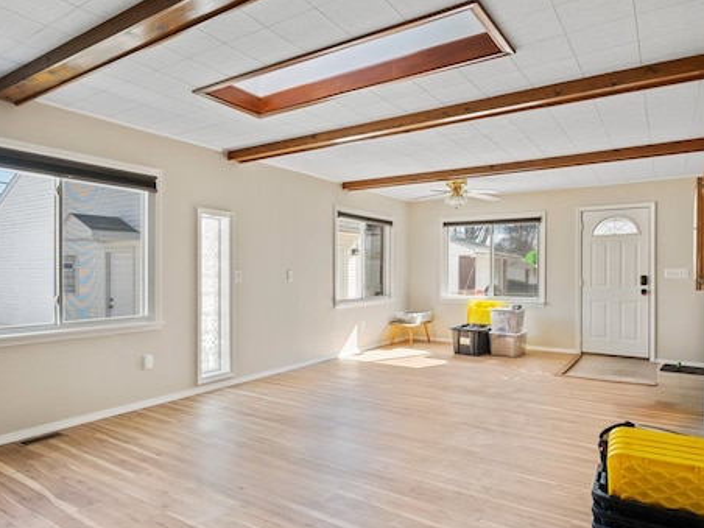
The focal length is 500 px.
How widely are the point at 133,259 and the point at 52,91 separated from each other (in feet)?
5.20

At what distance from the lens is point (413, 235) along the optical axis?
897 cm

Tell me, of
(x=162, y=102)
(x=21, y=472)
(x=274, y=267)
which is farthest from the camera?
(x=274, y=267)

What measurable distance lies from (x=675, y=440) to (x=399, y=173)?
5.27 meters

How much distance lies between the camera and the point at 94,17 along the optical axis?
8.30 ft

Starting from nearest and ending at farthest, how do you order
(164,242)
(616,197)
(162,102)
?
(162,102) → (164,242) → (616,197)

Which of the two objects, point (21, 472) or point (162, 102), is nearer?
point (21, 472)

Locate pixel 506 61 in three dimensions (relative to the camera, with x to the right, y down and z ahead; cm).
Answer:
(93, -122, 309)

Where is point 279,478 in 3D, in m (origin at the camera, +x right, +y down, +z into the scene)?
(-0.43, 1.28, 2.93)

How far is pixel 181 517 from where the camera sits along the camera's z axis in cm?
245

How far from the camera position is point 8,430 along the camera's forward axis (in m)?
3.50

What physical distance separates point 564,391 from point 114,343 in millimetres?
4325

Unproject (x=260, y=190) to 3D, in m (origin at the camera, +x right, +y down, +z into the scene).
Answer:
(-1.04, -0.83, 5.71)

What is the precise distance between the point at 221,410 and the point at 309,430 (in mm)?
960

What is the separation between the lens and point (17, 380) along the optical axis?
11.7 ft

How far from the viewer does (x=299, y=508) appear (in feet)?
8.42

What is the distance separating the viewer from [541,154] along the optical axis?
5479 mm

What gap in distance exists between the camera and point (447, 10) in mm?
2466

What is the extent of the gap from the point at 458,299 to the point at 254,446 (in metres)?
5.72

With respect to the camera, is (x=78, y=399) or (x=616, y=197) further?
(x=616, y=197)

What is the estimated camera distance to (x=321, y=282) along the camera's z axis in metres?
6.69

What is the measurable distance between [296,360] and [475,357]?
2.56 m

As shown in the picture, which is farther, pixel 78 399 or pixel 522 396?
pixel 522 396
